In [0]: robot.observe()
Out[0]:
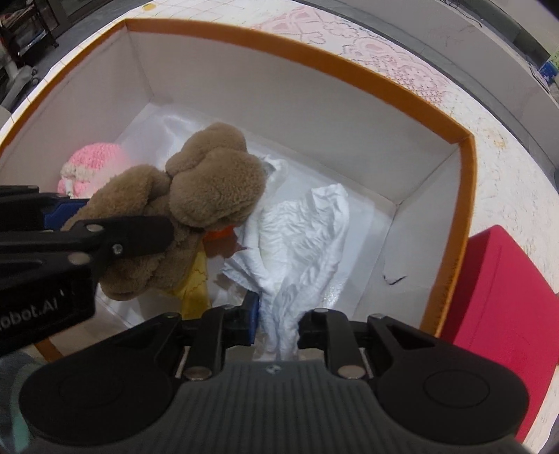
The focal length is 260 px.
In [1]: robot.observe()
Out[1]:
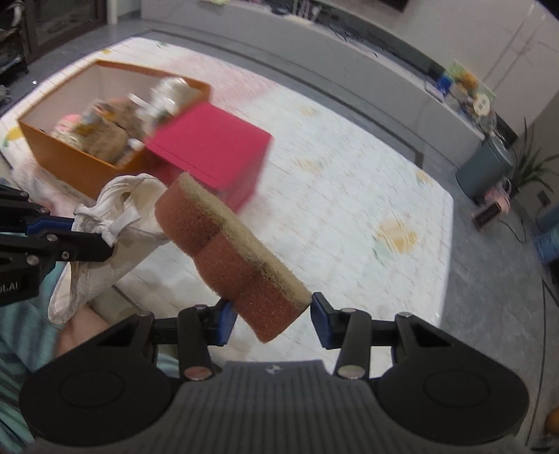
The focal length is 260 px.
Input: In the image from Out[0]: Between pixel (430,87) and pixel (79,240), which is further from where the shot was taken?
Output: pixel (430,87)
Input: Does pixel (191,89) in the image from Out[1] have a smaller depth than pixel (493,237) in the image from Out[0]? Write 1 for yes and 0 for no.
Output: 0
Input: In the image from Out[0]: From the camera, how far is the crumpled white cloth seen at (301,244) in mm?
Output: 126
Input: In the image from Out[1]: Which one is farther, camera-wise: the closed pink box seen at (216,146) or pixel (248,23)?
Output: pixel (248,23)
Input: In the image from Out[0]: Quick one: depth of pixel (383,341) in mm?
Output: 69
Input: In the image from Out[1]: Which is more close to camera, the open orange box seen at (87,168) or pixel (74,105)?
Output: open orange box seen at (87,168)
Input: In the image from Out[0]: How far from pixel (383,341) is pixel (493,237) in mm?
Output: 86
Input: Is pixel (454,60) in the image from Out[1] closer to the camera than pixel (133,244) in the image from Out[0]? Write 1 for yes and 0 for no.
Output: 0
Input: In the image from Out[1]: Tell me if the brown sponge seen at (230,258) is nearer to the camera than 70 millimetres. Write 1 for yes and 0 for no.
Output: 0
